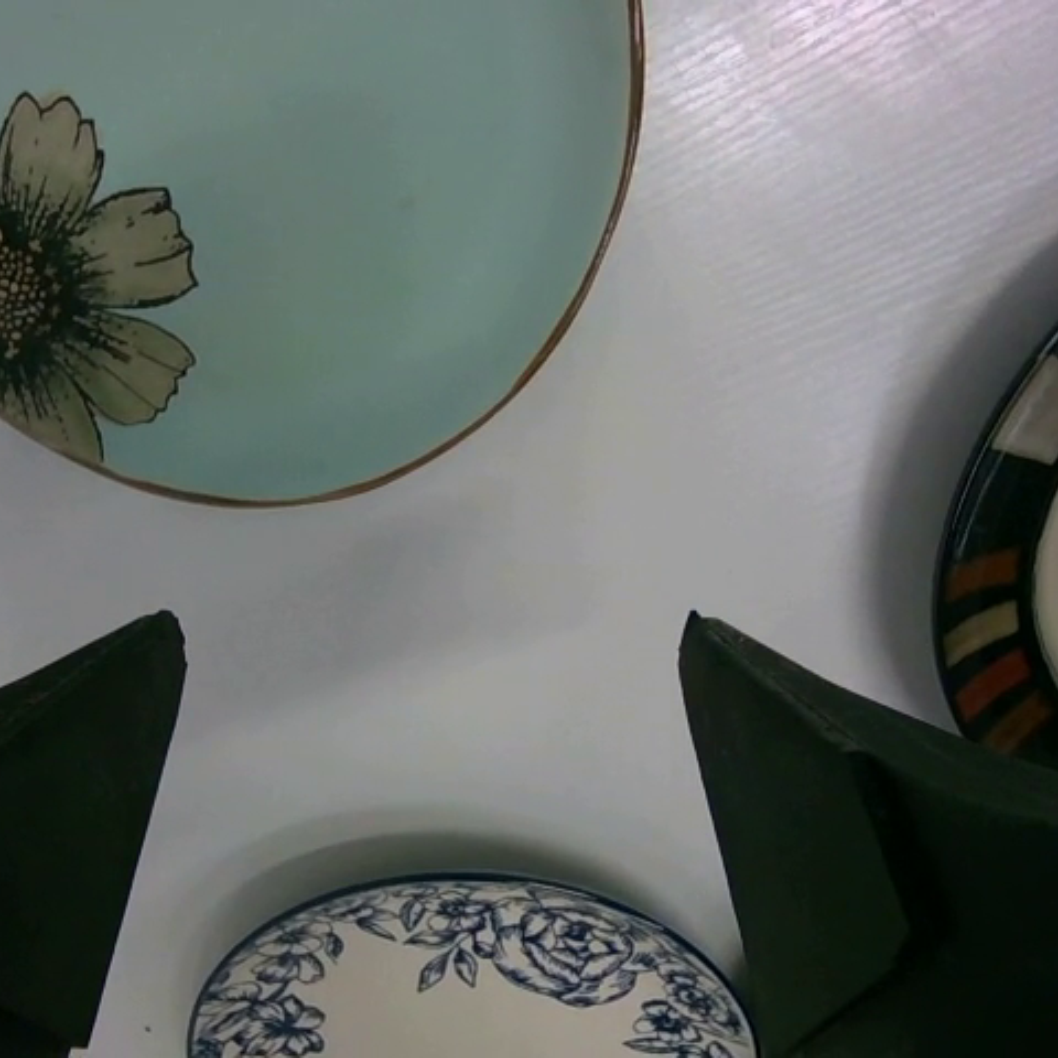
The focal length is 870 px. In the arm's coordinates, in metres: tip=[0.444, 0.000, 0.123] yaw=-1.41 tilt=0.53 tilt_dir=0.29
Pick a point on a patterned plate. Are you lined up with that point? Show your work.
Patterned plate: pixel (455, 964)
Where the gripper would land: (470, 467)
Error right in the image ≈ -0.007 m
Error up in the image ≈ -0.195 m
Image right, in the arm's axes = (cos(yaw), sin(yaw)) = (cos(-1.41), sin(-1.41)) = (0.160, -0.987)
Image up, in the arm's axes = (-sin(yaw), cos(yaw)) = (0.987, 0.160)
Move = error right × image right + error up × image up = -0.007 × (0.160, -0.987) + (-0.195) × (0.987, 0.160) = (-0.194, -0.024) m
Target = tip + move = (0.444, 0.000) + (-0.194, -0.024) = (0.250, -0.024) m
Length of the move = √((-0.194)² + (-0.024)²) = 0.195 m
Lined up (within 0.02 m)? 0.195 ≥ 0.02, so no
